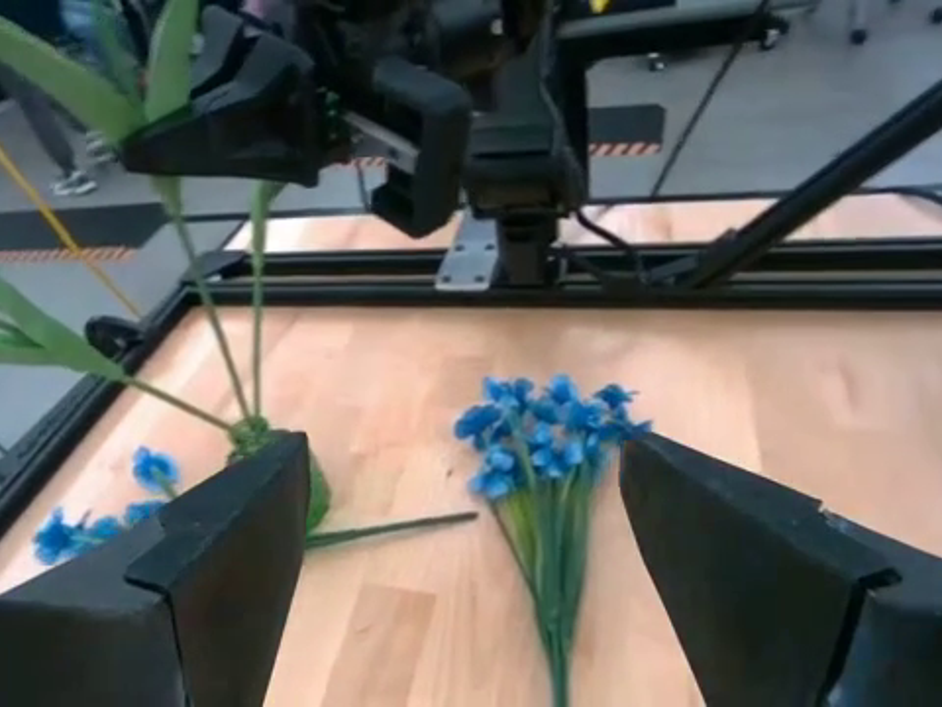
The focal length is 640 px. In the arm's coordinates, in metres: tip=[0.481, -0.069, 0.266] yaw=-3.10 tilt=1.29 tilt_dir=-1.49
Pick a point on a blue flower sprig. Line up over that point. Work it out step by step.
Blue flower sprig: pixel (61, 533)
Where the gripper would land: below the picture
Gap right in the picture ~ -0.278 m
Gap up in the picture ~ 0.193 m
Picture right, in the arm's axes = (cos(yaw), sin(yaw)) = (cos(-3.10), sin(-3.10)) = (-0.999, -0.042)
Picture up, in the arm's axes = (-sin(yaw), cos(yaw)) = (0.042, -0.999)
Move = gap right * picture right + gap up * picture up = -0.278 * (-0.999, -0.042) + 0.193 * (0.042, -0.999) = (0.286, -0.181) m
New position = tip + move = (0.481, -0.069) + (0.286, -0.181) = (0.767, -0.250) m
Distance to move = sqrt(0.286**2 + (-0.181)**2) = 0.338 m
Lined up before the move (within 0.02 m)? 0.338 >= 0.02, so no
